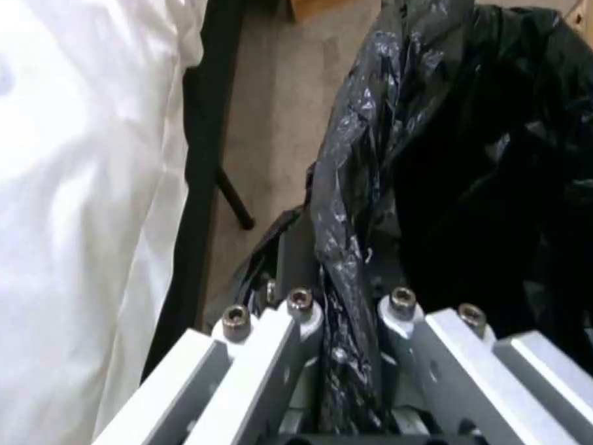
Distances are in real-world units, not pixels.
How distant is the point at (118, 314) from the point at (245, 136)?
70.2 cm or so.
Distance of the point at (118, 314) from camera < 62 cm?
Yes.
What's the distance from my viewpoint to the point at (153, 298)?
I'd estimate 29.5 cm.
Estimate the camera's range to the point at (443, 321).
It's 7.9 cm away.
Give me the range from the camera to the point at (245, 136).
I'd say 91.6 cm.
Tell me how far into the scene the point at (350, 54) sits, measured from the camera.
It's 92.5 cm away.
